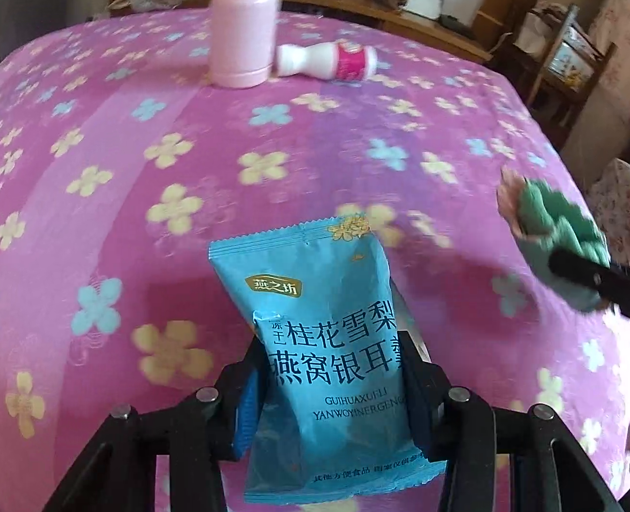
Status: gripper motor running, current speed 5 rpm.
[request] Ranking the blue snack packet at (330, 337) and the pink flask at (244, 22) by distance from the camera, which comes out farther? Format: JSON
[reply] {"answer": "pink flask"}
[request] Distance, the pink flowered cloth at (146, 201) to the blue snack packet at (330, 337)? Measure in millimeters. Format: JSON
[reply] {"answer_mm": 162}
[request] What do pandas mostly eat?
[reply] Giant pandas mostly eat bamboo.
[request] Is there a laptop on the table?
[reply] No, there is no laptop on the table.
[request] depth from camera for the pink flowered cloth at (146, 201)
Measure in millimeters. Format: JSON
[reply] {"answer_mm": 184}
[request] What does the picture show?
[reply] The picture shows a black gripper at a blue food packet over a table with a flowered purple and pink cloth.
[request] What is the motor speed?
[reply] The gripper motor speed is 5 rpm.
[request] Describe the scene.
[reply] A black gripper is around a blue food packet with Chinese writing, above a table with a pink and purple flowered cloth. Farther back are a pale pink bottle and a small white bottle with a pink label lying on its side. On the right, a second dark tool is next to a crumpled green item, with wooden furniture in the background.
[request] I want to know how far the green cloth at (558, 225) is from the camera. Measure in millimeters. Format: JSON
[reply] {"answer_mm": 146}
